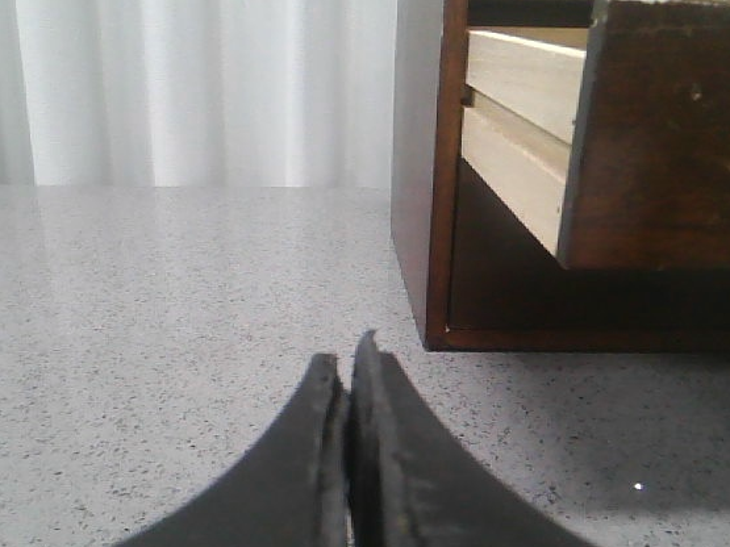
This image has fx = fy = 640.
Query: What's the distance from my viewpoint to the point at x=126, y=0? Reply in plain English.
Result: Its depth is about 69.7 cm.
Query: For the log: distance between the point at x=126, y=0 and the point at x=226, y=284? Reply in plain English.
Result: approx 40.9 cm
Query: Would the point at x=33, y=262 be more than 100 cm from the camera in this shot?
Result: no
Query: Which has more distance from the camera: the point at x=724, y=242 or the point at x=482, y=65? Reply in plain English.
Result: The point at x=482, y=65 is the farther one.
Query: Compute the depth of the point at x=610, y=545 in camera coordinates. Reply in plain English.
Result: About 23.9 cm.
